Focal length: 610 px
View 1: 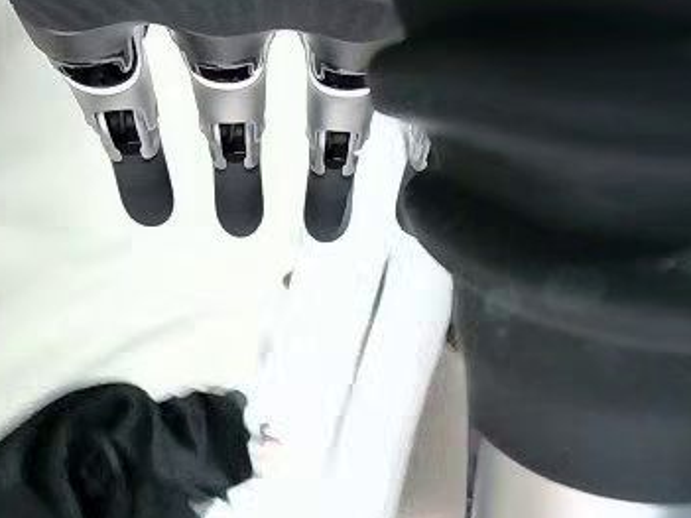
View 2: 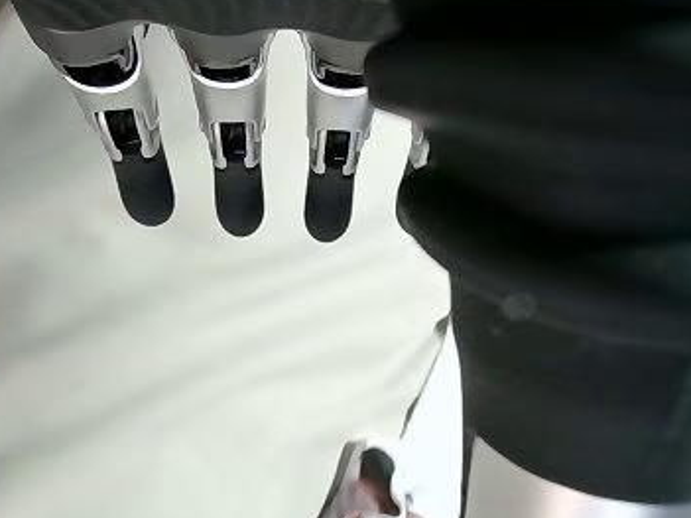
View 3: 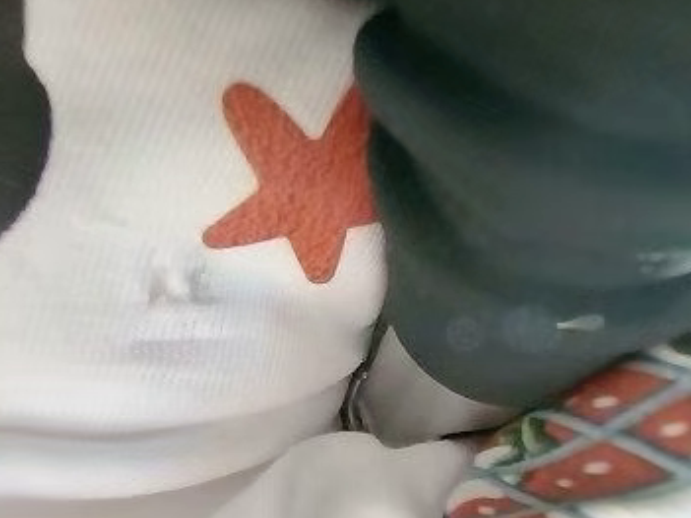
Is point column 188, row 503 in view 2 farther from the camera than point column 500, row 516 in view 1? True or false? true
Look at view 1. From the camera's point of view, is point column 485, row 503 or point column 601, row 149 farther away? point column 485, row 503
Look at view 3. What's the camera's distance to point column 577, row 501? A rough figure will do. 3 inches
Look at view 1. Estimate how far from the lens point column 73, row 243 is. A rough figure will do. 17 inches
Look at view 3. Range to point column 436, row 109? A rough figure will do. 3 inches
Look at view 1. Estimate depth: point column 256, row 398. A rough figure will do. 26 inches
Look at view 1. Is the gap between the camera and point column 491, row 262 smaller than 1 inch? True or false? false
